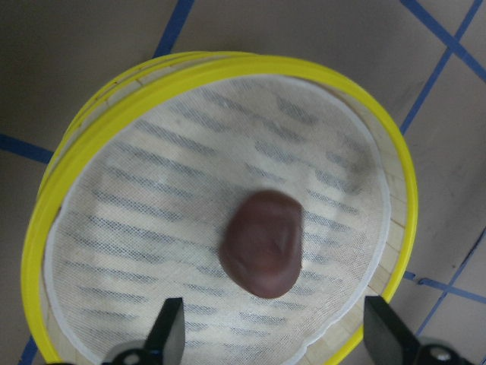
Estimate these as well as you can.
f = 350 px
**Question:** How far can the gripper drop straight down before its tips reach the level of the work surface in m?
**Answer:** Around 0.154 m

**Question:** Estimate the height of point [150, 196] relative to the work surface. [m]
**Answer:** Around 0.089 m

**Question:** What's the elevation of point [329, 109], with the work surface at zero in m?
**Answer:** Around 0.093 m

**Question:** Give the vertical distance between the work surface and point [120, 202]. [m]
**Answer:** Around 0.090 m

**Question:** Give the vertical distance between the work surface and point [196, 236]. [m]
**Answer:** Around 0.087 m

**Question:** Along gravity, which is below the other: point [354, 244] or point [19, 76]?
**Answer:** Point [19, 76]

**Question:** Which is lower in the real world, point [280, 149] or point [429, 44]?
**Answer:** Point [429, 44]

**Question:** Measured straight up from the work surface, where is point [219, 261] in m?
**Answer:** Around 0.087 m

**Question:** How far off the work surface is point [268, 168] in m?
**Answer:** Around 0.087 m

